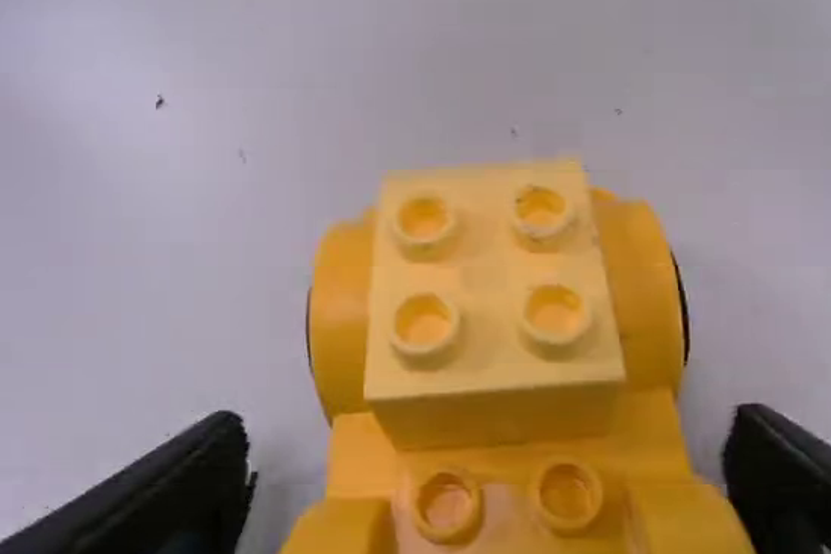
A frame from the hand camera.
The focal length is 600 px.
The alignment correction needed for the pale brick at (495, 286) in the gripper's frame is 0.0 inches right and 1.2 inches up.
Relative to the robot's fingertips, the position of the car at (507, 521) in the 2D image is lower.
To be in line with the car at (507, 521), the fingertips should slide 0.1 inches right.
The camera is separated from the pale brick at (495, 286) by 3.2 inches.
